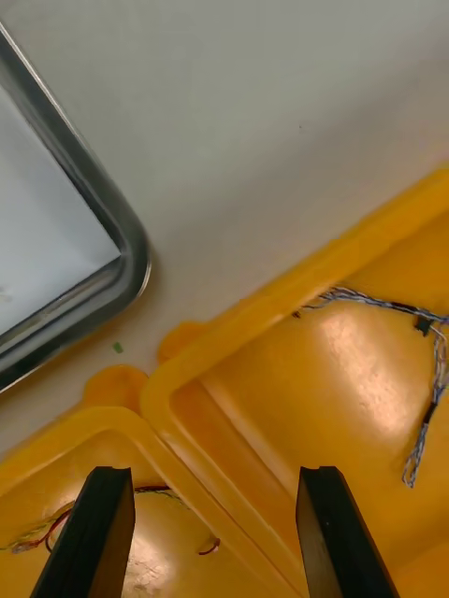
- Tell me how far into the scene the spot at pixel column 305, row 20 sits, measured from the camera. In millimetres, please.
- Maybe 214 millimetres.
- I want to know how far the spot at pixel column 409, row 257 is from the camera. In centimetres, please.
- It's 25.8 centimetres away.
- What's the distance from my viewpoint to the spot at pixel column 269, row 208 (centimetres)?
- I'd estimate 24.1 centimetres.
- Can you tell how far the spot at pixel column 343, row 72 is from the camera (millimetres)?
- The camera is 224 millimetres from the spot at pixel column 343, row 72.
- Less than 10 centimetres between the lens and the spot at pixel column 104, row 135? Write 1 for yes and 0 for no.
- 0
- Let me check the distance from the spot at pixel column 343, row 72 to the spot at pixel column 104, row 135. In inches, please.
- About 5.9 inches, straight-line.
